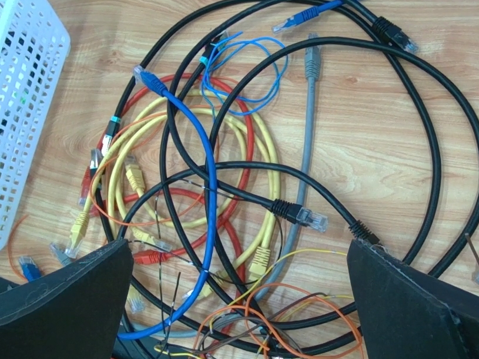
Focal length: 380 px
(1) Relative to my gripper, is the yellow plug near <78, 230> on the left or the right? Answer in a sentence.
Solution: The lateral correction needed for the yellow plug near <78, 230> is to the left.
(2) Project the fingertip-to-yellow plug near <78, 230> vector onto the approach axis: how long is it? Answer in a sentence.
Solution: The axial distance from the jaws to the yellow plug near <78, 230> is 12.7 centimeters.
